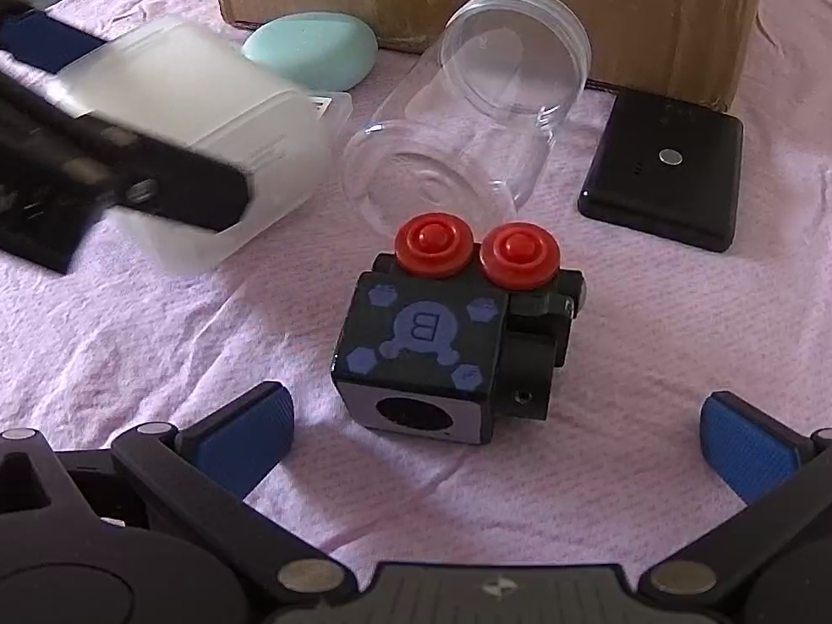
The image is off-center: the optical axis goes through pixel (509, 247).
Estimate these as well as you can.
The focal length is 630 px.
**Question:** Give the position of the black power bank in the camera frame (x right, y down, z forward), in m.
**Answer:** (0.055, -0.025, 0.204)

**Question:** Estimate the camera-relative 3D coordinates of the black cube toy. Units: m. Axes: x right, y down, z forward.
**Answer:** (-0.009, 0.018, 0.137)

